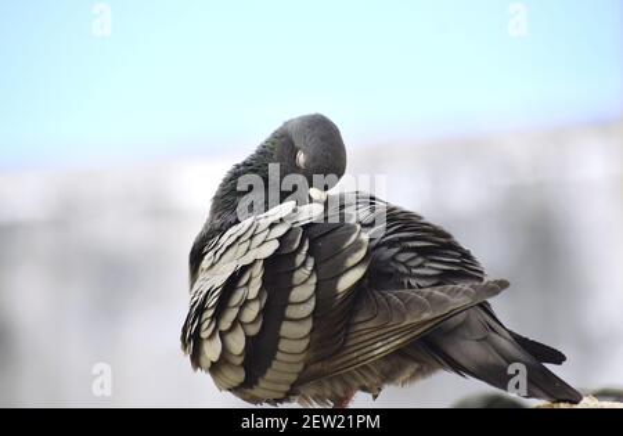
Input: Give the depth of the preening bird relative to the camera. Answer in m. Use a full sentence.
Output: Looking through the camera, the preening bird is about 0.771m away.
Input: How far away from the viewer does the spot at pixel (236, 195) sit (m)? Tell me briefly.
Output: The depth of the spot at pixel (236, 195) is 0.884m.
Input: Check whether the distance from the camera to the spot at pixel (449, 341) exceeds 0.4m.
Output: Yes
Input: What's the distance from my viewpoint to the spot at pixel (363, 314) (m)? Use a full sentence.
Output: The z-distance from the camera to the spot at pixel (363, 314) is 0.774m.
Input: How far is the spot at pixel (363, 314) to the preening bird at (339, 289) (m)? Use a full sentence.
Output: In the real scene, the spot at pixel (363, 314) and the preening bird at (339, 289) are separated by 0.022m, point to point.
